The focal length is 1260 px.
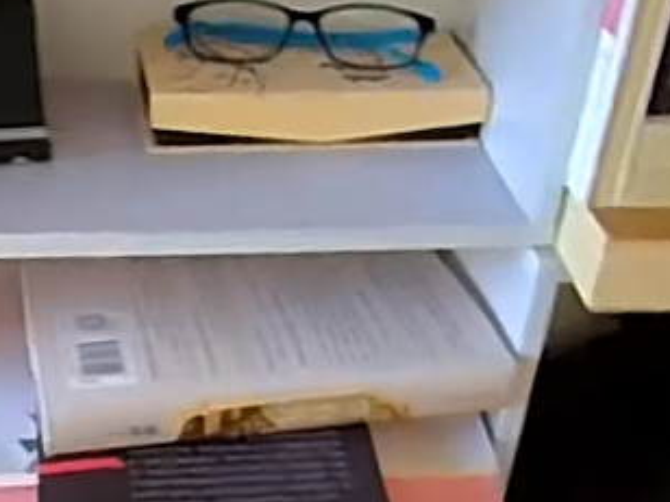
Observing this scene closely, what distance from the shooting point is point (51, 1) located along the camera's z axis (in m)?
0.58

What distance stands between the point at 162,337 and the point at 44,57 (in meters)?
0.14

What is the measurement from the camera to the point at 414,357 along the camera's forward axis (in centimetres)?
58.7

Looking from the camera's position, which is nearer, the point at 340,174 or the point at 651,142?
the point at 651,142

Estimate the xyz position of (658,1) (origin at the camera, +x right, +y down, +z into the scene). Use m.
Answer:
(0.128, -0.099, 0.501)

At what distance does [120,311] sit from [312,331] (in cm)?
9.1

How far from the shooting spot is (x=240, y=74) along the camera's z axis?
597mm

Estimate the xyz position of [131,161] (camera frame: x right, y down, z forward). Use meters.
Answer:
(-0.098, -0.043, 0.601)

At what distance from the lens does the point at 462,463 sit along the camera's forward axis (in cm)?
62.4

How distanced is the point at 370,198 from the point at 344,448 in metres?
0.13

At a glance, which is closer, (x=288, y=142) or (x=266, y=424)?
(x=266, y=424)

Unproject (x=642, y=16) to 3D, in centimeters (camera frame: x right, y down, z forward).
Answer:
(12.3, -9.4, 50.5)

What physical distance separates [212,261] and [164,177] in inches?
2.02

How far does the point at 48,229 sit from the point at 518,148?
0.732 feet

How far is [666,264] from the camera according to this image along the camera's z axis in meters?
0.54

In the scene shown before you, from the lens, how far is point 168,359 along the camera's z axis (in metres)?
0.57

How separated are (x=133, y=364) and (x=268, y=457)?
7.4cm

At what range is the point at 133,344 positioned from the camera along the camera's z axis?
57.2cm

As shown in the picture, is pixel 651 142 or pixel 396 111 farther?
pixel 396 111

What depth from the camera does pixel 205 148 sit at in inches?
24.09

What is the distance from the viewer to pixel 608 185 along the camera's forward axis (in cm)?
53.8
